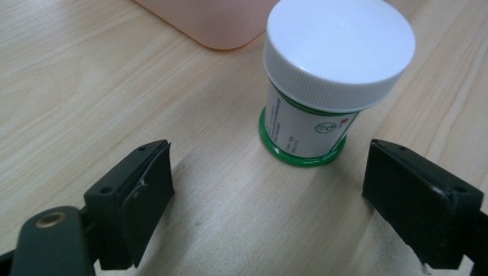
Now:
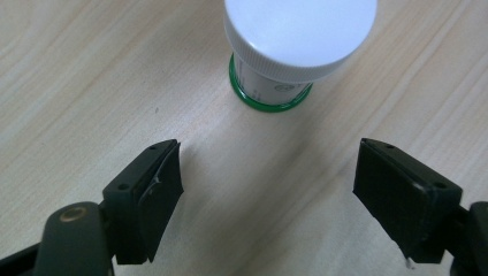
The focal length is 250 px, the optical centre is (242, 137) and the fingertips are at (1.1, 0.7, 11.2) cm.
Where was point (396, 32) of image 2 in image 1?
[418, 90]
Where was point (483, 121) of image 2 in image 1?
out of view
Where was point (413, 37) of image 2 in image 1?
[437, 93]
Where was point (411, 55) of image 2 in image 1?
[441, 109]
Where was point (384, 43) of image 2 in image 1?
[409, 100]
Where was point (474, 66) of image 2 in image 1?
out of view
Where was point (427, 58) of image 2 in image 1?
[459, 111]
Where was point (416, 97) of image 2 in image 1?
[462, 149]
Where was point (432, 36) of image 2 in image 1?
[456, 92]
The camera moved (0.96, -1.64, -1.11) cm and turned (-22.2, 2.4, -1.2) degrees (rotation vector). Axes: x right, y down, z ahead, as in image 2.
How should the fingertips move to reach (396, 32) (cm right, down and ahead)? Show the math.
Match in image 1: (418, 90)
Lens distortion: small
Without the rotation = (418, 90) rotated by (22.2, -2.4, 1.2) degrees = (432, -16)
Parallax in y = -16 - 32 = -48 px
Pixels from centre = -16 - 137 = -153 px
Depth = (focal length * move down - pixels from centre * move ahead) / parallax = (250 * (-1.64) - (-153) * (-1.11)) / (-48) = (-410 - 169.83) / (-48) = -579.83 / (-48) = 12.1 cm
Right of the camera = (x - centre x) * depth / focal length = (396 - 242) * 12.1 / 250 = 7.5 cm
Down from the camera = (y - centre y) * depth / focal length = (32 - 137) * 12.1 / 250 = -5.1 cm
Offset = (right, down, depth) - fingertips = (7.5, -5.1, 12.1) - (1.1, 0.7, 11.2) = (6.4, -5.8, 0.9) cm
Is that point where the fingertips would close? no
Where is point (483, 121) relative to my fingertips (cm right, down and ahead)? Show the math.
Match in image 1: out of view, so can't triangulate
Depth by eye: about 12.1 cm
Right of the camera = (x - centre x) * depth / focal length = (483 - 242) * 12.1 / 250 = 11.7 cm
Down from the camera = (y - centre y) * depth / focal length = (121 - 137) * 12.1 / 250 = -0.8 cm
Offset = (right, down, depth) - fingertips = (11.7, -0.8, 12.1) - (1.1, 0.7, 11.2) = (10.6, -1.5, 0.9) cm
Is that point where the fingertips would close? no
